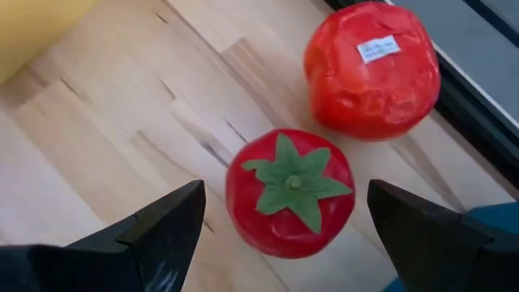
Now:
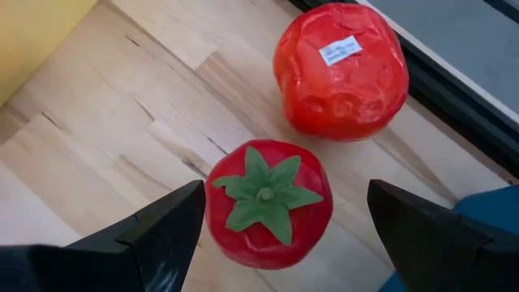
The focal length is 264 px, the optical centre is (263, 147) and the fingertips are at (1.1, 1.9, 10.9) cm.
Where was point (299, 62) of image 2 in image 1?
[334, 56]
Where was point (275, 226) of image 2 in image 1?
[303, 214]
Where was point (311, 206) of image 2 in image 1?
[338, 197]
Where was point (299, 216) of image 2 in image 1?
[326, 207]
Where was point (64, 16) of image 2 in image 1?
out of view
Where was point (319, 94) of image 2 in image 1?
[352, 89]
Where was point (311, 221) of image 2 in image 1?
[336, 213]
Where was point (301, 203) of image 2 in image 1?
[330, 193]
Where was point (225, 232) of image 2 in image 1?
[249, 216]
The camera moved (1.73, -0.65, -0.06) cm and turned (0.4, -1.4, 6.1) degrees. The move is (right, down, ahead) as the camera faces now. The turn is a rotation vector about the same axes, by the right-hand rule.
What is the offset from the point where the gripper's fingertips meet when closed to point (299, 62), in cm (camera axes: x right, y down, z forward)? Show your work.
Match in image 1: (334, 56)
Lens distortion: small
Without the rotation = (334, 56) rotated by (-0.4, 1.4, -6.1) degrees = (331, 50)
Parallax in x = 331 - 299 = 32 px
Pixels from centre = 331 - 263 = 68 px
Depth = (focal length * move right - pixels from centre * move ahead) / parallax = (264 * 1.73 - 68 * (-0.06)) / 32 = (456.72 - (-4.08)) / 32 = 460.8 / 32 = 14.4 cm
Right of the camera = (x - centre x) * depth / focal length = (299 - 263) * 14.4 / 264 = 2.0 cm
Down from the camera = (y - centre y) * depth / focal length = (62 - 147) * 14.4 / 264 = -4.6 cm
From the fingertips = (right, down, depth) - fingertips = (2.0, -4.6, 14.4) - (1.1, 1.9, 10.9) = (0.9, -6.5, 3.5) cm
Would closing now pinch that exact spot? no
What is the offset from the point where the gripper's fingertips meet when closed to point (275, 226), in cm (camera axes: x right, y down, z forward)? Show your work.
Match in image 1: (303, 214)
Lens distortion: small
Without the rotation = (303, 214) rotated by (-0.4, 1.4, -6.1) degrees = (317, 211)
Parallax in x = 317 - 275 = 42 px
Pixels from centre = 317 - 263 = 54 px
Depth = (focal length * move right - pixels from centre * move ahead) / parallax = (264 * 1.73 - 54 * (-0.06)) / 42 = (456.72 - (-3.24)) / 42 = 459.96 / 42 = 11.0 cm
Right of the camera = (x - centre x) * depth / focal length = (275 - 263) * 11.0 / 264 = 0.5 cm
Down from the camera = (y - centre y) * depth / focal length = (226 - 147) * 11.0 / 264 = 3.3 cm
From the fingertips = (right, down, depth) - fingertips = (0.5, 3.3, 11.0) - (1.1, 1.9, 10.9) = (-0.6, 1.4, 0.1) cm
Would closing now pinch that exact spot? maybe
